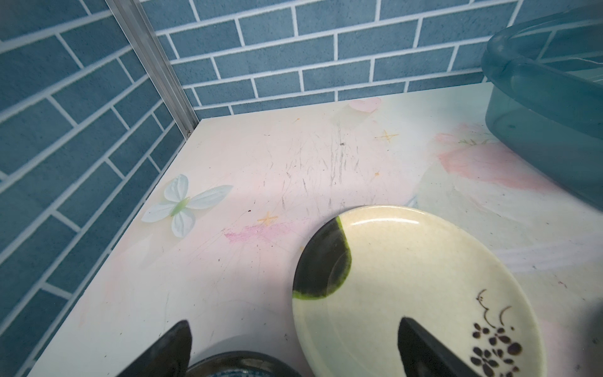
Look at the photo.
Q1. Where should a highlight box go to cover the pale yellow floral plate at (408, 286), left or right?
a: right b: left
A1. a: right

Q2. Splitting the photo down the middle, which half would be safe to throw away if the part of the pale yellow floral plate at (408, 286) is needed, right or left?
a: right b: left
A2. b: left

